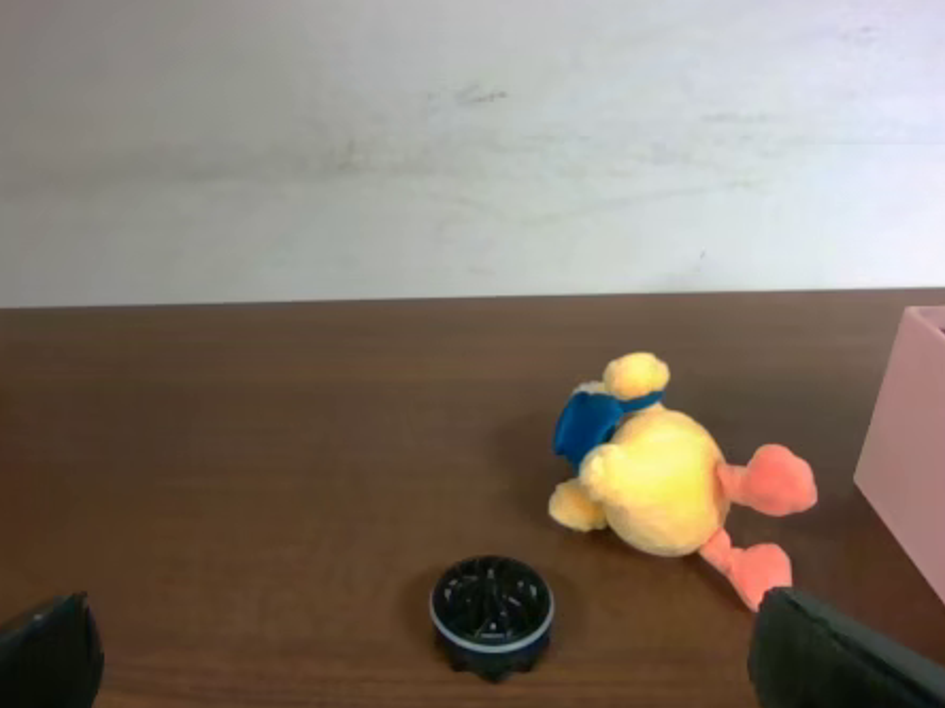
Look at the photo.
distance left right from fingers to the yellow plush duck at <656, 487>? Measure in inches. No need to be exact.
right 4

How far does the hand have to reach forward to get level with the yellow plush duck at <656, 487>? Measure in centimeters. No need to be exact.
18

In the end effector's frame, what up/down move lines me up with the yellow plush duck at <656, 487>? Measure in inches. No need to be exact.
down 4

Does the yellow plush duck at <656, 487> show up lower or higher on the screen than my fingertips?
higher

